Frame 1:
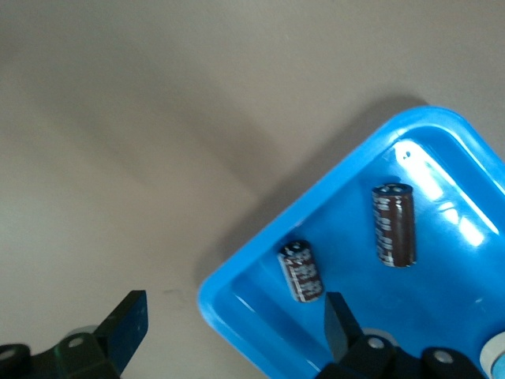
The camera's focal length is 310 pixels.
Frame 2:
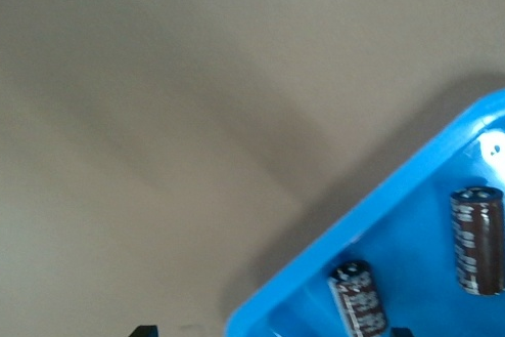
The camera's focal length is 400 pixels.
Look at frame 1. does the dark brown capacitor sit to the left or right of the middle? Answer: Right.
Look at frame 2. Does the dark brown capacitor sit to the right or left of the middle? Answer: Right.
